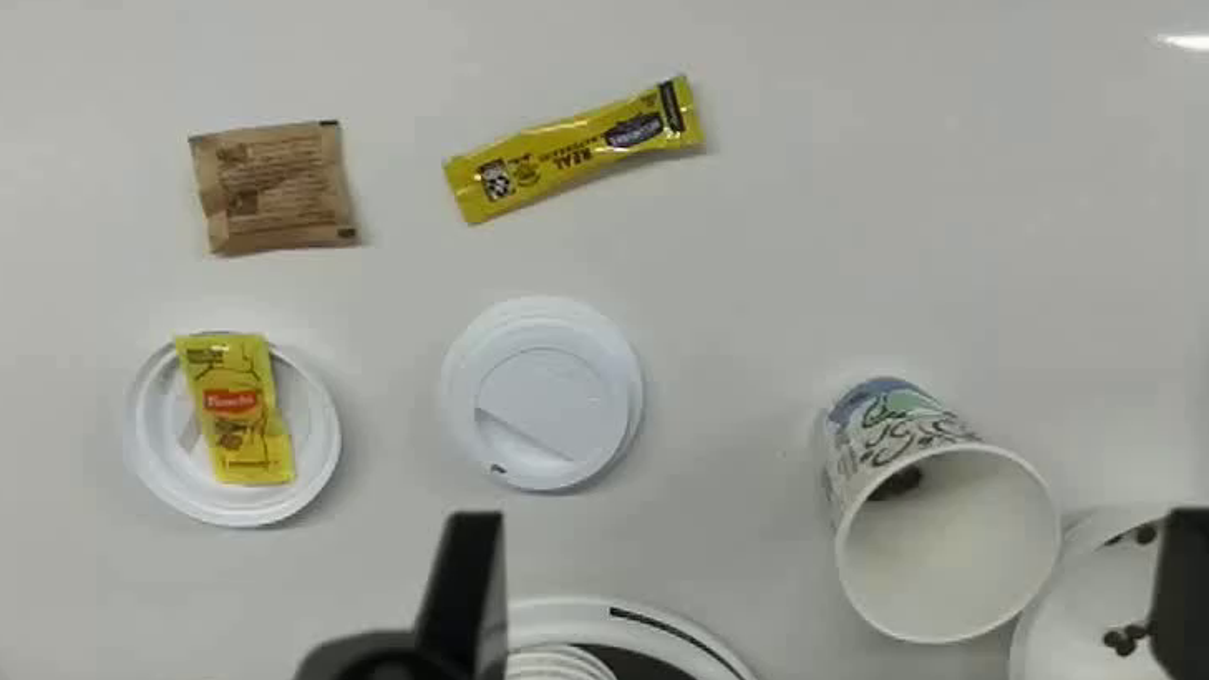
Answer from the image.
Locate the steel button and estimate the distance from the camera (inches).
Not in view.
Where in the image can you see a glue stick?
No glue stick in view.
Locate a yellow packet with one point.
(239, 412)
Point to a yellow stick, then give the depth in inches.
(576, 151), 20.3 inches
